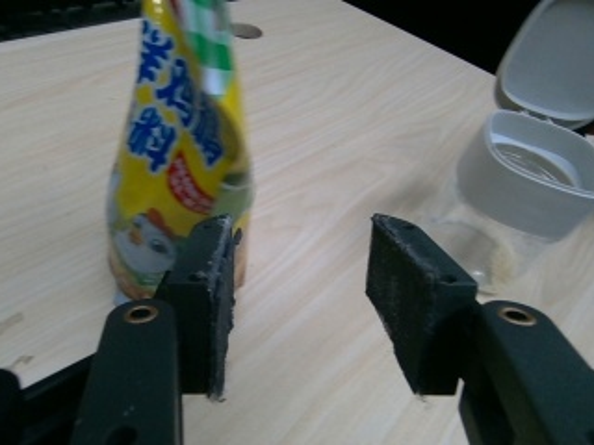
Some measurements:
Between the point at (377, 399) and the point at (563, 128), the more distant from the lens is the point at (563, 128).
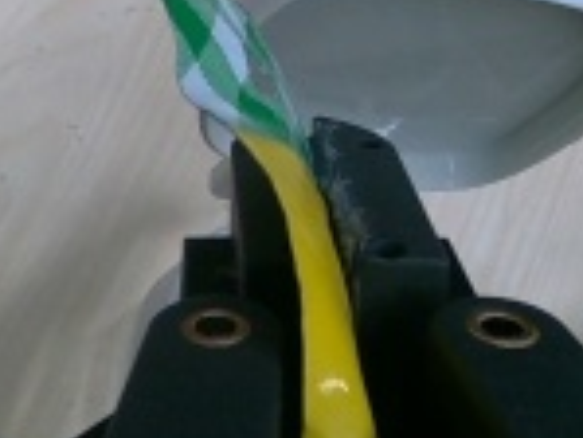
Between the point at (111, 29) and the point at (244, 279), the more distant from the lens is the point at (111, 29).
